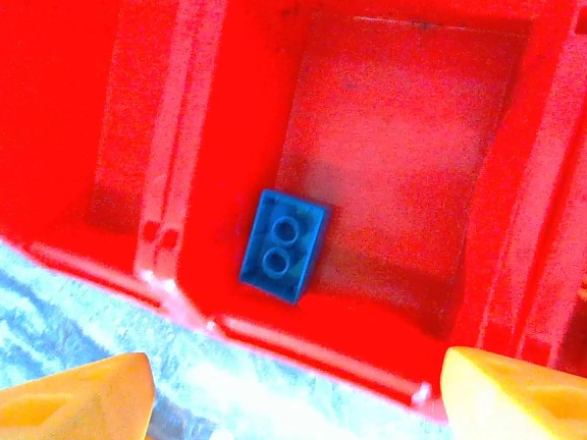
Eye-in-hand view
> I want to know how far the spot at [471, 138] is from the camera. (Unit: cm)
About 18.0 centimetres from the camera.
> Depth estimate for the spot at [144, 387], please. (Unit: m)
Roughly 0.090 metres.
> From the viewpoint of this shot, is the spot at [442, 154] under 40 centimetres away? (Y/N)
Y
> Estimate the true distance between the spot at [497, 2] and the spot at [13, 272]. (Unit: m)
Just about 0.336 metres.
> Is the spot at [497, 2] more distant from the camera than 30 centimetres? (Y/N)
N
